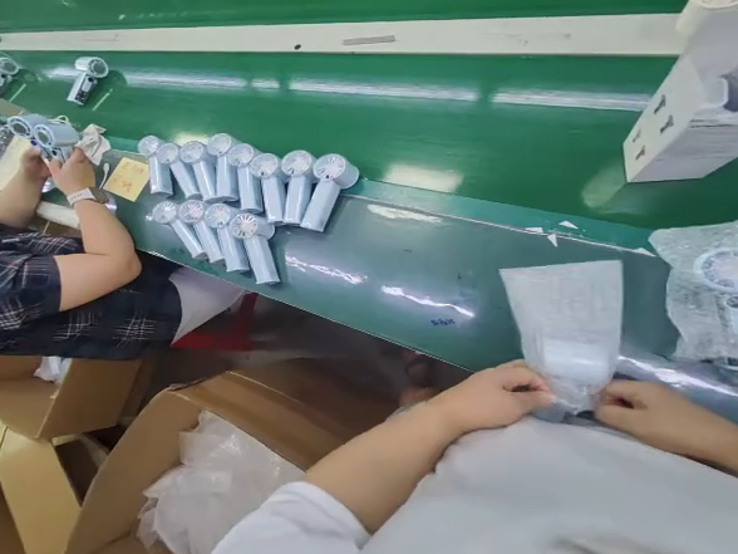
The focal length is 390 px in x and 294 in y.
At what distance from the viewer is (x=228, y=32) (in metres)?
0.792

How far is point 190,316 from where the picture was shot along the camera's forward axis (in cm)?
92.5

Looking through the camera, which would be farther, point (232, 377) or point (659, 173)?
point (232, 377)

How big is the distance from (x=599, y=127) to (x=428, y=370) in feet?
3.334

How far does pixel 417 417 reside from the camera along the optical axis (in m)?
0.409

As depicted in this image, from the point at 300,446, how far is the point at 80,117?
46.86 inches

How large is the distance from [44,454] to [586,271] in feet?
5.445

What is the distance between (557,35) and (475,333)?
1.860 ft

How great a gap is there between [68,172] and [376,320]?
72.7cm

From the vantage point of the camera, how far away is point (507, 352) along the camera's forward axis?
554 mm

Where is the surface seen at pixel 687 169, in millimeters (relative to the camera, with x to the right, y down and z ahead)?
(356, -164, 518)

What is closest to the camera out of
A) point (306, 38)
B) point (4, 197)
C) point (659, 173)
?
point (659, 173)

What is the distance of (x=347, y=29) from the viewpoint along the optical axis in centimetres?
68.6

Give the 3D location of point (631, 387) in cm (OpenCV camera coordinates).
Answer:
(25.7, 14.6, 46.7)

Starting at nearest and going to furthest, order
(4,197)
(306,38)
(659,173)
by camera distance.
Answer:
1. (659,173)
2. (306,38)
3. (4,197)

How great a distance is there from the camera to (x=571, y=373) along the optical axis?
45.8 cm

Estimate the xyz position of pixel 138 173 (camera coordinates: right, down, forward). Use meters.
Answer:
(-0.502, -0.299, 0.770)

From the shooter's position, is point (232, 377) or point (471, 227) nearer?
point (471, 227)

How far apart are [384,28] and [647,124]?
0.483 metres

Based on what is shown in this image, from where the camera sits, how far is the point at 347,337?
1363mm

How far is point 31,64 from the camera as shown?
3.094 ft

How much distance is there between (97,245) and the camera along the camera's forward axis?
2.243ft
